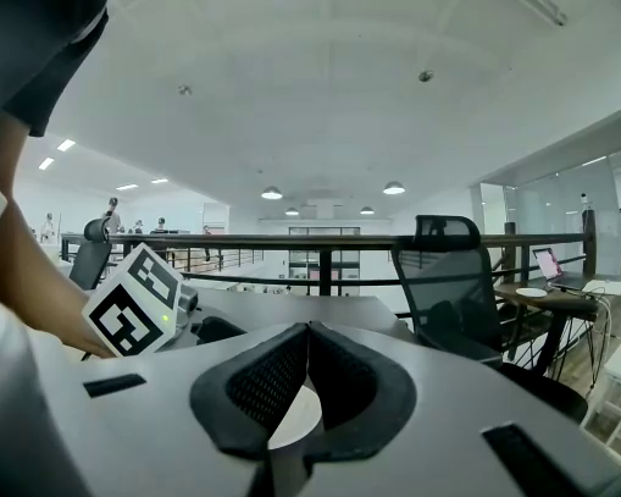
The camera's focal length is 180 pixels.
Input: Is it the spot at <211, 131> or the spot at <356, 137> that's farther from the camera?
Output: The spot at <356, 137>.
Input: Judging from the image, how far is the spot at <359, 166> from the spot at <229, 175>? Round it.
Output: 3.4 meters.
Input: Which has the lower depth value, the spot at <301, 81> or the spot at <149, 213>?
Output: The spot at <301, 81>.
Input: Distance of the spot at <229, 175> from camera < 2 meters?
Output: No.
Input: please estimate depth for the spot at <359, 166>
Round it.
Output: 4.3 meters.
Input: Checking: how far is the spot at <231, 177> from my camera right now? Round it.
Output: 4.5 meters.
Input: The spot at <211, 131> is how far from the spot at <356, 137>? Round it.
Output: 3.0 meters.
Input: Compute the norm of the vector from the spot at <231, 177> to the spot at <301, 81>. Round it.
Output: 3.1 meters.
